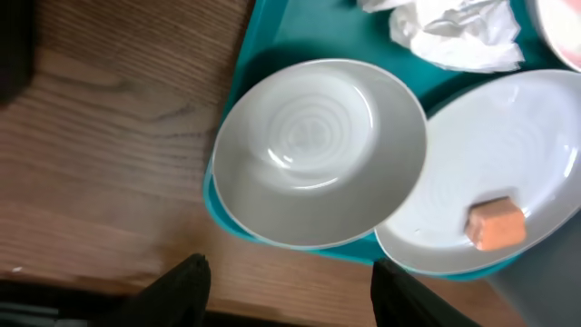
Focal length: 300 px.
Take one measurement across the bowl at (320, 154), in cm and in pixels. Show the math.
Physical span ≈ 11.8 cm
Edge pixels: (243, 228), (394, 77)
Span in pixels = √((394 − 243)² + (228 − 77)²) = 214 px
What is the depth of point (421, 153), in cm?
16.8
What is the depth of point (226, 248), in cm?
25.4
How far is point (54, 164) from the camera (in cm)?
19.6
